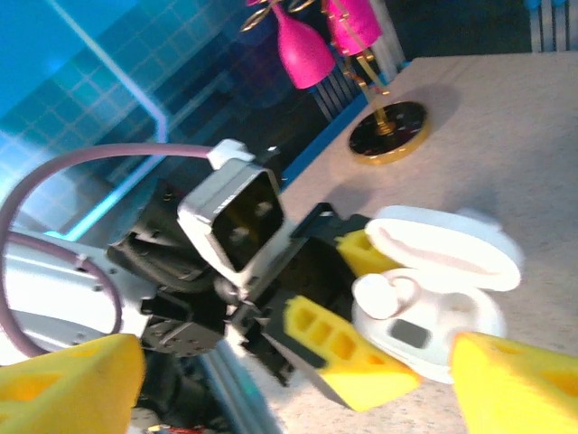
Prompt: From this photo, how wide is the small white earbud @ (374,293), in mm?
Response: Best guess: 20 millimeters.

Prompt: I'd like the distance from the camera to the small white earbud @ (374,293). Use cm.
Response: I'd say 14.8 centimeters.

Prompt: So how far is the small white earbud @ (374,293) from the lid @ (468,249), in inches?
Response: approx 1.6 inches

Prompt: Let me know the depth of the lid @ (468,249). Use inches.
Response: Approximately 5.1 inches.

